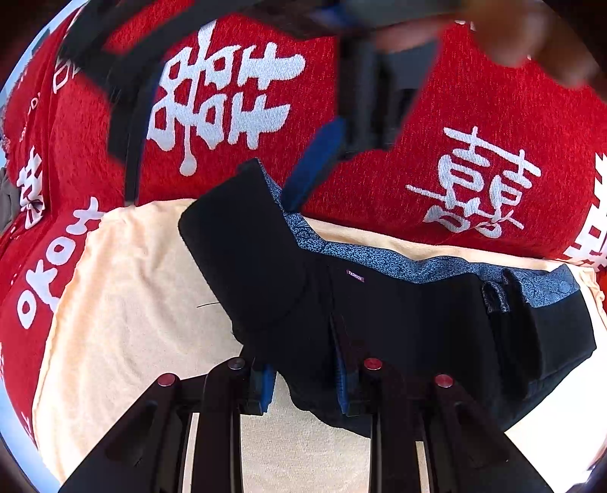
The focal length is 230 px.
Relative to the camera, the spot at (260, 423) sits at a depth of 15.4 centimetres.
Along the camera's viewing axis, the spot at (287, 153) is 22.8 centimetres out.
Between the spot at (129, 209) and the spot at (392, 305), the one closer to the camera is the spot at (392, 305).
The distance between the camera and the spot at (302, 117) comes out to 20.4 centimetres.
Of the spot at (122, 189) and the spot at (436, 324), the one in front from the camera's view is the spot at (436, 324).
